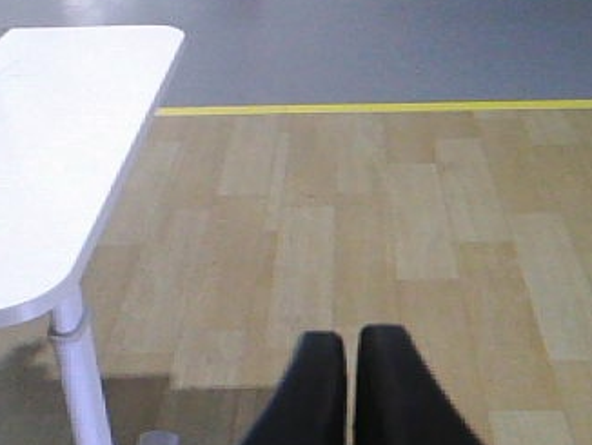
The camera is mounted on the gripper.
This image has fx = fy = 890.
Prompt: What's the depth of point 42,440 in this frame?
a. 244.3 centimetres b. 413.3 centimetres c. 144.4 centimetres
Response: c.

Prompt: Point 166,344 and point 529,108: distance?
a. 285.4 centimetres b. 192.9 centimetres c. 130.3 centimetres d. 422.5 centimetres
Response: c.

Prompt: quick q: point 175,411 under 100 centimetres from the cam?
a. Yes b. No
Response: b.

